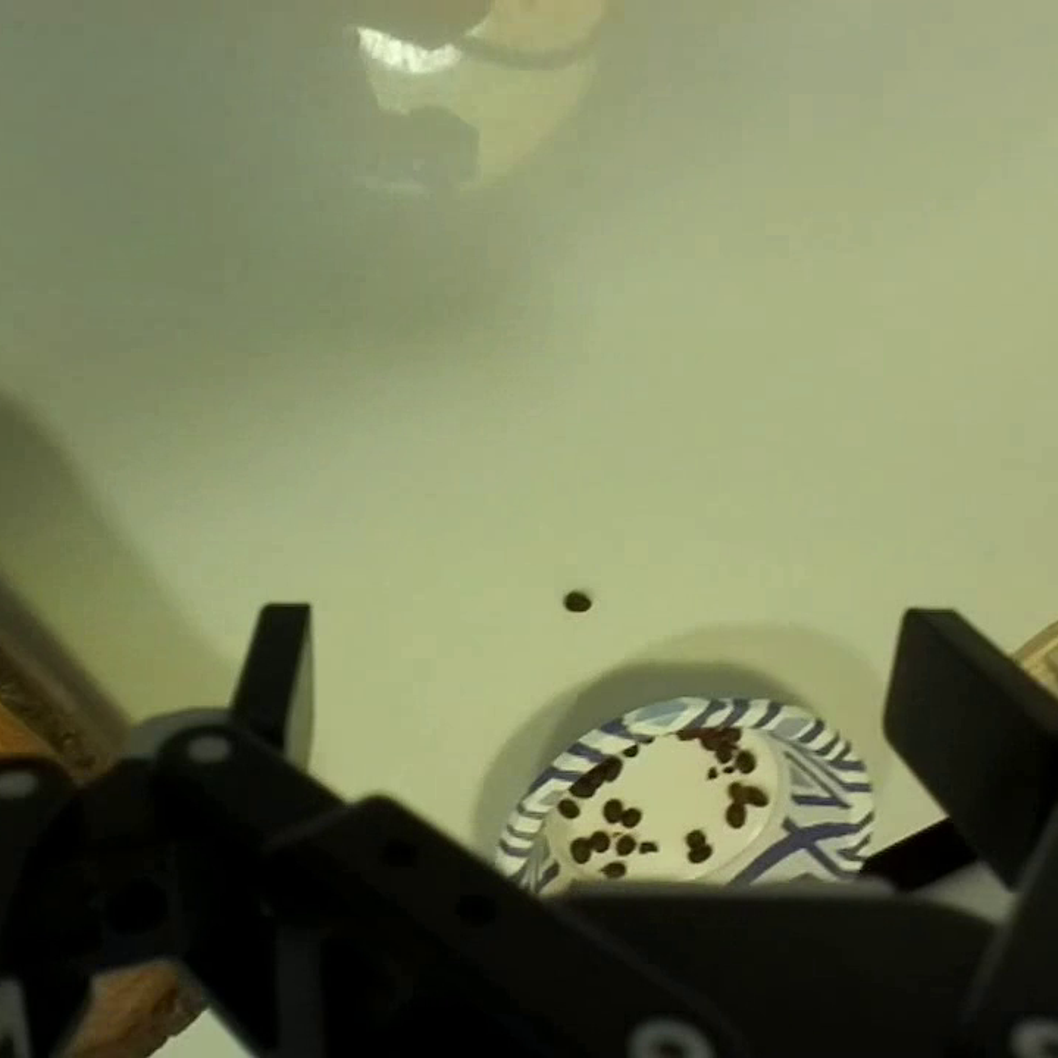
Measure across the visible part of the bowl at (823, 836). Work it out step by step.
Real size ~ 13.7 cm
Edges: (522, 799), (872, 784)
Size in the image = sqrt((872 - 522)**2 + (799 - 784)**2) = 350 px
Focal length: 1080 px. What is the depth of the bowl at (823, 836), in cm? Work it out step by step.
Depth = focal length * real size / size in the image = 1080 * 13.7 / 350 = 42.3 cm
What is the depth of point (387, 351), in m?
0.35
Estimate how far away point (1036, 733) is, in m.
0.12
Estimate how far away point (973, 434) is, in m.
0.39
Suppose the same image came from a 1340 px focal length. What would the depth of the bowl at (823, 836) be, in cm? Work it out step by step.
Depth = focal length * real size / size in the image = 1340 * 13.7 / 350 = 52.5 cm
